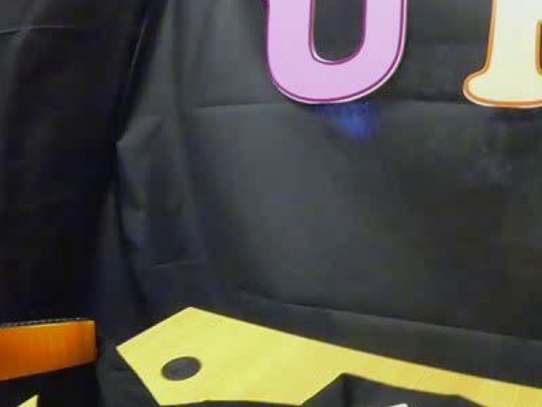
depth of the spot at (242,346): 54.7 centimeters
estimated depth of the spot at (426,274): 60.4 centimeters
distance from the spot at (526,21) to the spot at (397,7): 18.5 centimeters
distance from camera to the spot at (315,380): 44.5 centimeters
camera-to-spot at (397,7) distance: 60.7 centimeters
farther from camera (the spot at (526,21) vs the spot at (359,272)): the spot at (359,272)
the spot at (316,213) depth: 71.0 centimeters
